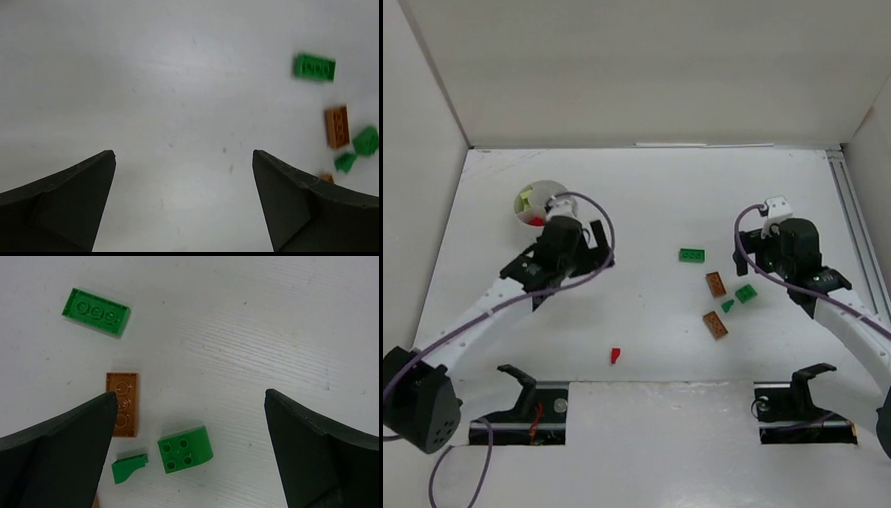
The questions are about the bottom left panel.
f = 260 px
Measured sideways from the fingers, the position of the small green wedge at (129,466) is 6.1 cm left.
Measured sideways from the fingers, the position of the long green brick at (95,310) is 10.2 cm left.
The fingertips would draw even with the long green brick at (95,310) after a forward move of 13.3 cm.
